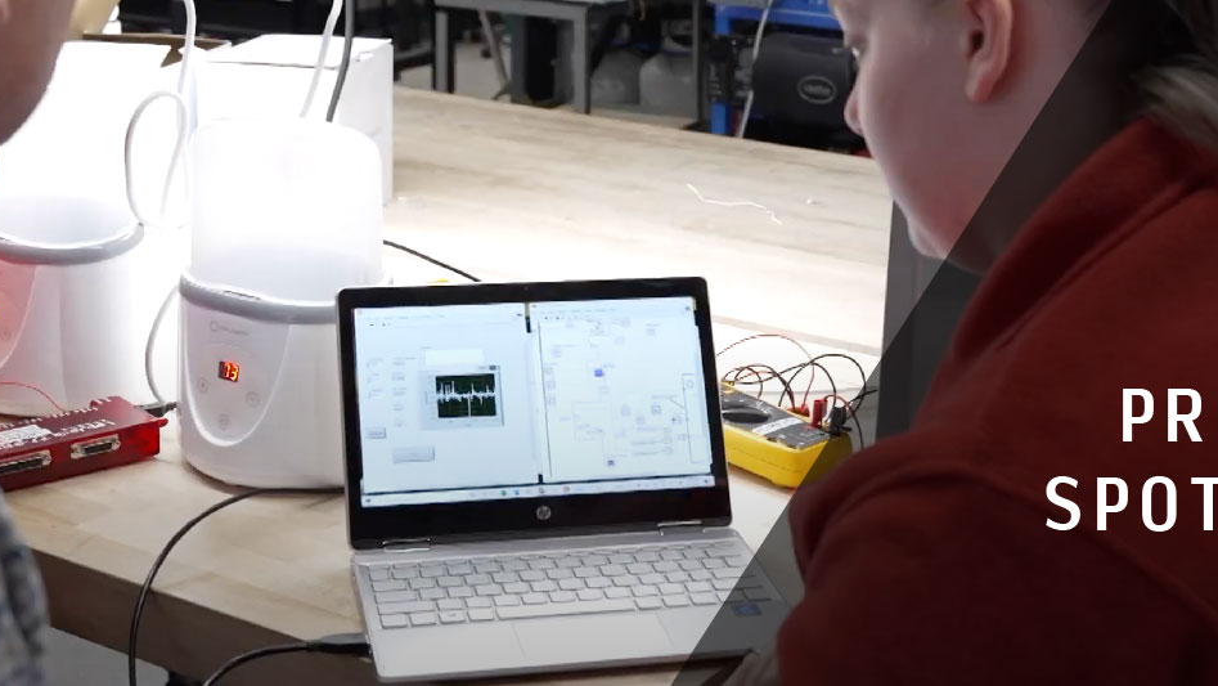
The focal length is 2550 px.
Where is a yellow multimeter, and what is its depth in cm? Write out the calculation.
Pixel: (776, 440)
Endpoints: (720, 416), (835, 465)
Size in pixels = sqrt((835 - 720)^2 + (465 - 416)^2) = 125 px
Physical size: about 10.3 cm
Distance from the camera = focal length * physical size / size in pixels = 2550 * 10.3 / 125 = 210.1 cm
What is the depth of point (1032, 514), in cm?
138.3
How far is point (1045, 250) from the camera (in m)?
1.475
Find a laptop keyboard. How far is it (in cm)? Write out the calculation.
Pixel: (563, 584)
Endpoints: (372, 593), (760, 581)
Size in pixels = sqrt((760 - 372)^2 + (593 - 581)^2) = 388 px
Physical size: about 28.9 cm
Distance from the camera = focal length * physical size / size in pixels = 2550 * 28.9 / 388 = 189.9 cm
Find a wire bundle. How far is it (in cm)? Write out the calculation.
Pixel: (795, 375)
Endpoints: (718, 354), (862, 399)
Size in pixels = sqrt((862 - 718)^2 + (399 - 354)^2) = 151 px
Physical size: about 13.7 cm
Distance from the camera = focal length * physical size / size in pixels = 2550 * 13.7 / 151 = 231.4 cm
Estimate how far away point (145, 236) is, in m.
2.187
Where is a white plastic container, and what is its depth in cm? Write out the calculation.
Pixel: (274, 297)
Endpoints: (252, 485), (293, 117)
Size in pixels = sqrt((293 - 252)^2 + (485 - 117)^2) = 370 px
Physical size: about 29.9 cm
Distance from the camera = focal length * physical size / size in pixels = 2550 * 29.9 / 370 = 206.1 cm
